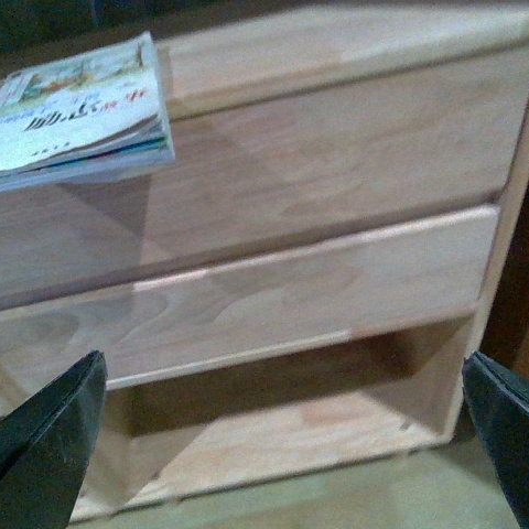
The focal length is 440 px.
How far apart sideways are the gripper tips and the white paperback book @ (81, 118), and in what direction, in cm?

left 12.4

What up/down adjustment of the end effector, in its own frame, centers it on the white paperback book @ (81, 118), in cm?

up 0.9

camera to the white paperback book @ (81, 118) distance pls
Report lengths in cm.

30.5

